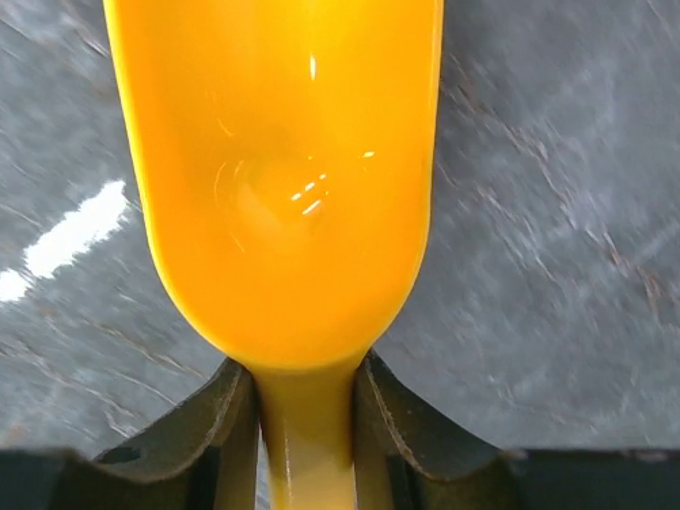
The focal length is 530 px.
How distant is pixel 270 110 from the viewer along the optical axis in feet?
0.37

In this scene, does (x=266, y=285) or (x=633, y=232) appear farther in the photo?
(x=633, y=232)

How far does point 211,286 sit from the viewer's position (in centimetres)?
11.0

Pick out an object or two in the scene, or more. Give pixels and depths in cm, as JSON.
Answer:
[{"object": "yellow scoop", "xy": [291, 153], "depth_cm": 11.5}]

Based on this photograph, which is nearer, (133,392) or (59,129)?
(59,129)

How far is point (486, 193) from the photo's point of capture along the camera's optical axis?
16.3 centimetres

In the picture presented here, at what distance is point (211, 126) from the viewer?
109 mm

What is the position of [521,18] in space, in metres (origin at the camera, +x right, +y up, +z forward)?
(0.048, 0.062, 0.144)

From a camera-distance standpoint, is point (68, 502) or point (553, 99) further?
point (553, 99)

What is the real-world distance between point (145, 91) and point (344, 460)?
0.10m

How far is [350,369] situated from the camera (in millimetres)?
119

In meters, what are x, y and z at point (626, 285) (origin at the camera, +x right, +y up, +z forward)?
(0.101, -0.011, 0.192)

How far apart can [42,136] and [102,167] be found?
0.050 feet

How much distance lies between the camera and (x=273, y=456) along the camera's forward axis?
0.408 feet

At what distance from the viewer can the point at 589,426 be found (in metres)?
0.22

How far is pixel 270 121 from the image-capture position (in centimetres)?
11.3

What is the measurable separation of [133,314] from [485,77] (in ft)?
0.39

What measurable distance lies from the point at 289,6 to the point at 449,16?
5.0 cm
